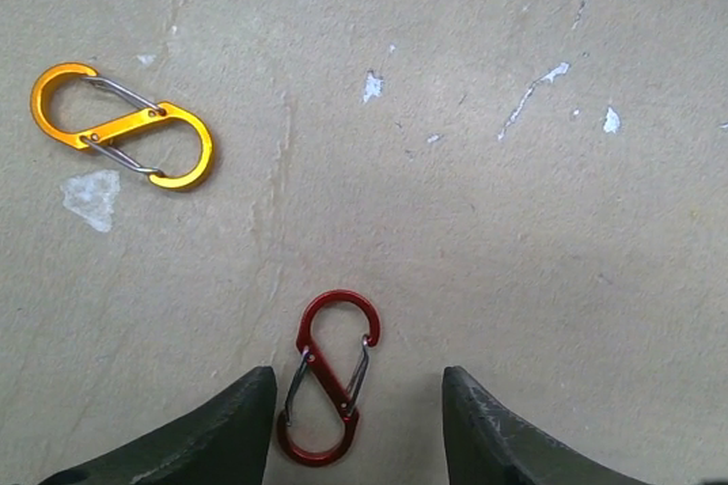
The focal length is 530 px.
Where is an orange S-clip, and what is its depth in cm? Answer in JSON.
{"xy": [152, 116], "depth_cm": 14.4}
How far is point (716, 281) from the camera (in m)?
0.16
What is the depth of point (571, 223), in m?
0.16
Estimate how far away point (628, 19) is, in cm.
15.5
